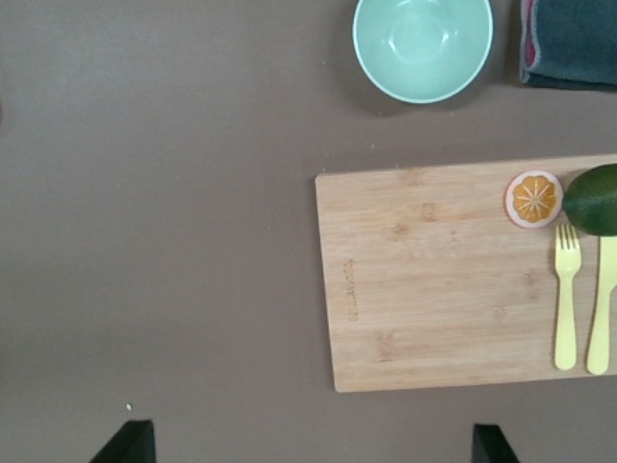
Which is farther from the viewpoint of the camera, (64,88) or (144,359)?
(144,359)

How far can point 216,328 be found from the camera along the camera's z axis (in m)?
0.598

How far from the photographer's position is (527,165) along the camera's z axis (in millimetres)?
512

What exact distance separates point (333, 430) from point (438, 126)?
35.6 cm

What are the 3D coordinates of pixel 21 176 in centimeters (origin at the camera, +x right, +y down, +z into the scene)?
(-29.5, -5.7, 58.2)

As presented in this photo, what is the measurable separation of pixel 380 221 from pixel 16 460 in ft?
1.709

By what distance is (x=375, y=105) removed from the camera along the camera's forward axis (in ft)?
1.733

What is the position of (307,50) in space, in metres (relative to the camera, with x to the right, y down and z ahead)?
(-0.001, -0.174, 0.524)

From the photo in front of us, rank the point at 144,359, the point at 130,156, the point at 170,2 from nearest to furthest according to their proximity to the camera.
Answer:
the point at 170,2 → the point at 130,156 → the point at 144,359

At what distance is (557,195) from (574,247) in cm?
5.5

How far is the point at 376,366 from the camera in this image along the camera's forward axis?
22.70 inches

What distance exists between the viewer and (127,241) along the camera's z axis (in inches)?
23.08

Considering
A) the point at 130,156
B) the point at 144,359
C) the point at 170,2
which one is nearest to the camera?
the point at 170,2

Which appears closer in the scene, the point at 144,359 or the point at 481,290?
the point at 481,290

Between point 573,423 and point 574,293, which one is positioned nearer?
point 574,293

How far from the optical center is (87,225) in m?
0.587

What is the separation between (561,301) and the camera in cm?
53.7

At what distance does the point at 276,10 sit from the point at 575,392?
1.674 feet

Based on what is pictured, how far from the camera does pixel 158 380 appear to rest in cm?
61.9

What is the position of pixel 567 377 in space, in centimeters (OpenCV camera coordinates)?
(28.2, 15.9, 56.1)

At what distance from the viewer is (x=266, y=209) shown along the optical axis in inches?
22.14

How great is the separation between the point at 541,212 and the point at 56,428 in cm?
59.4

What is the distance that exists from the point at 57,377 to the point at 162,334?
0.137m
